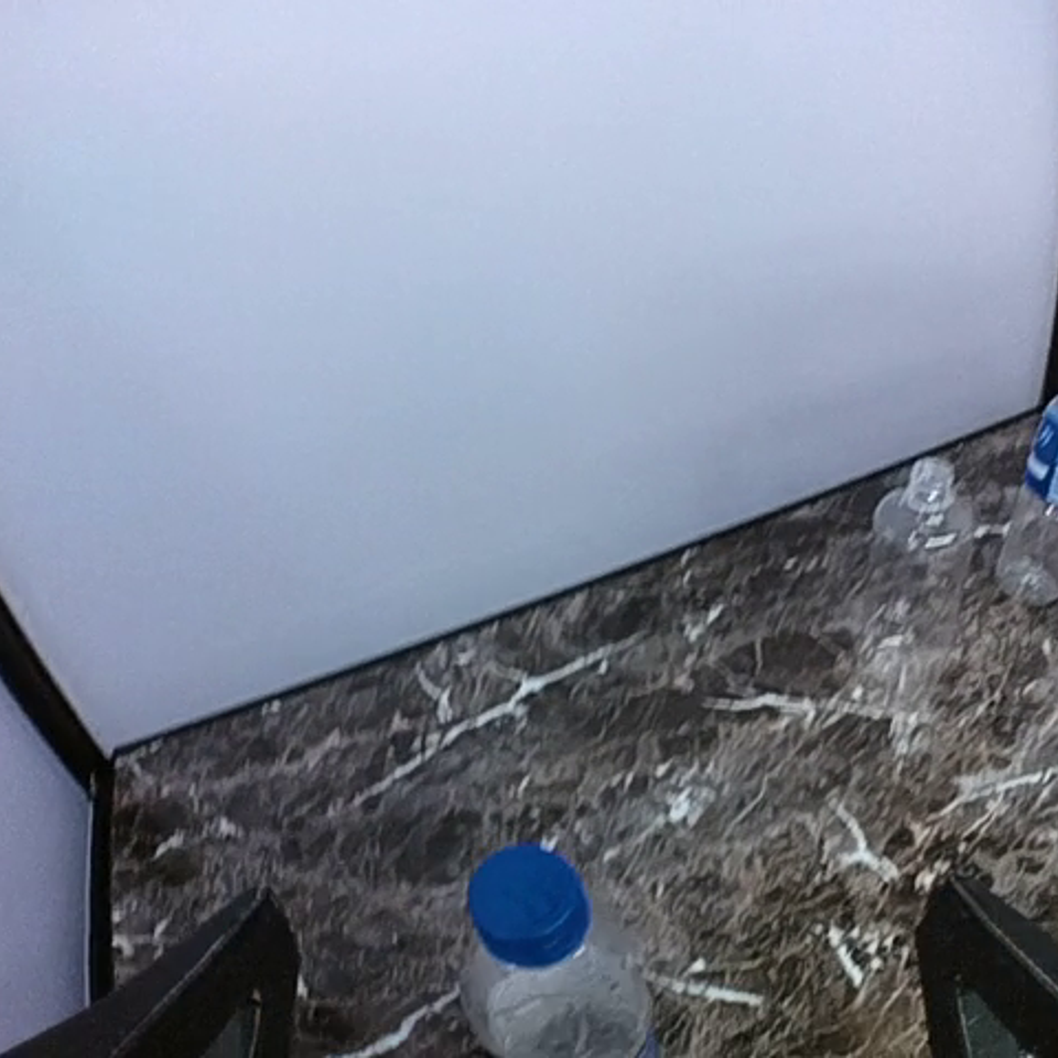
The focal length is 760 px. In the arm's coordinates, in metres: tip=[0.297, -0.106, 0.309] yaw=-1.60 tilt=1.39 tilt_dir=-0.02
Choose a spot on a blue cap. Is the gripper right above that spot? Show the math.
Blue cap: at (530, 904)
Going straight down, the gripper lands: below the image
Error right in the image ≈ -0.026 m
Error up in the image ≈ 0.045 m
Image right, in the arm's axes = (cos(yaw), sin(yaw)) = (cos(-1.60), sin(-1.60)) = (-0.029, -1.000)
Image up, in the arm's axes = (-sin(yaw), cos(yaw)) = (1.000, -0.029)
Move = error right * image right + error up * image up = -0.026 * (-0.029, -1.000) + 0.045 * (1.000, -0.029) = (0.046, 0.025) m
Target = tip + move = (0.297, -0.106) + (0.046, 0.025) = (0.343, -0.081) m
Distance to move = sqrt(0.046^2 + 0.025^2) = 0.052 m
Lined up (within 0.02 m)? 0.052 >= 0.02, so no
